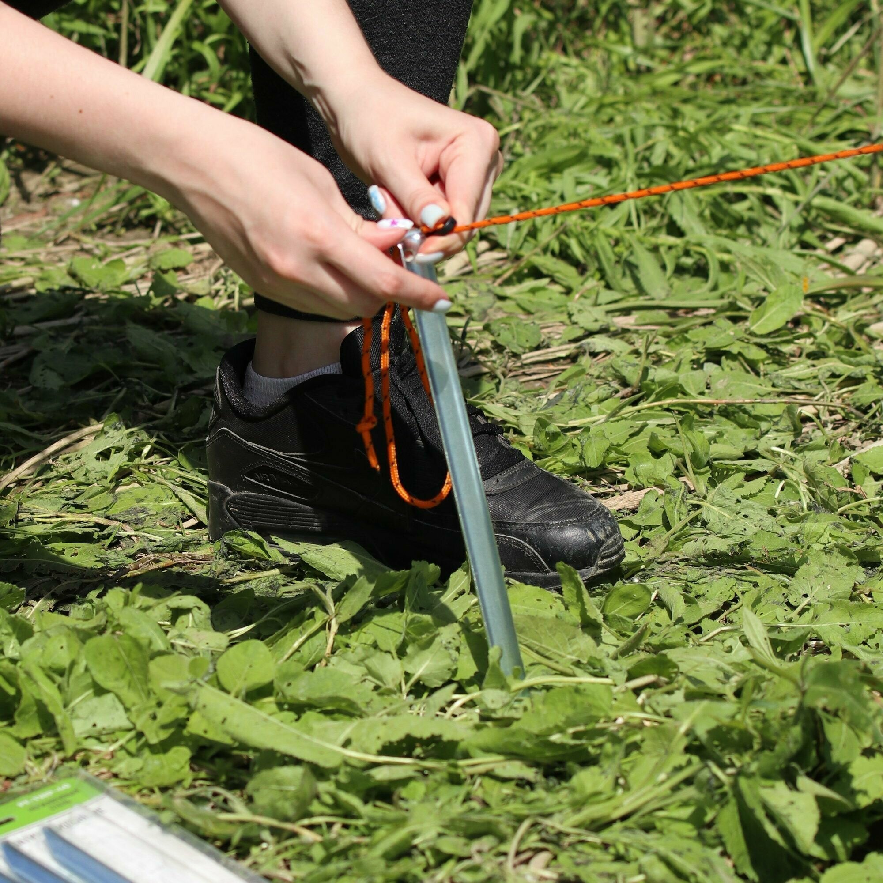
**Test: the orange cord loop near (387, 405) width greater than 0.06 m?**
no

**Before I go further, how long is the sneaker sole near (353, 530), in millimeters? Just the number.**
256

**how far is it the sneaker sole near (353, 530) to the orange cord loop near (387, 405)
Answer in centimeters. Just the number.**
12.8

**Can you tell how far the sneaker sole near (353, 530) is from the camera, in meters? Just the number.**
0.928

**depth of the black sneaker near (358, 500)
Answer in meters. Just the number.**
0.915

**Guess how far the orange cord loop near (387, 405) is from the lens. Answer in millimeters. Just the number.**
827

